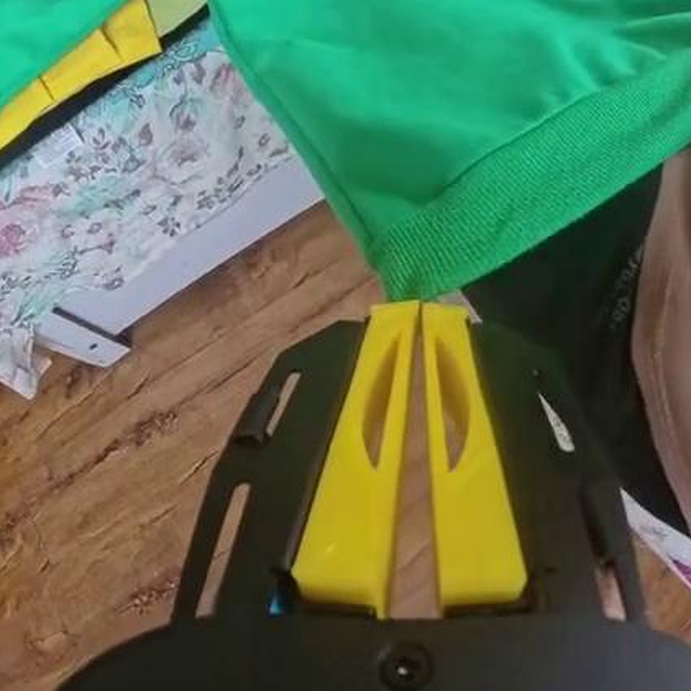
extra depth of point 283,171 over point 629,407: 52.1 centimetres
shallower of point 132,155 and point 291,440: point 291,440
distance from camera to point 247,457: 8.5 centimetres
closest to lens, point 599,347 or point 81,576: point 599,347
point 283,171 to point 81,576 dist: 91.8 centimetres
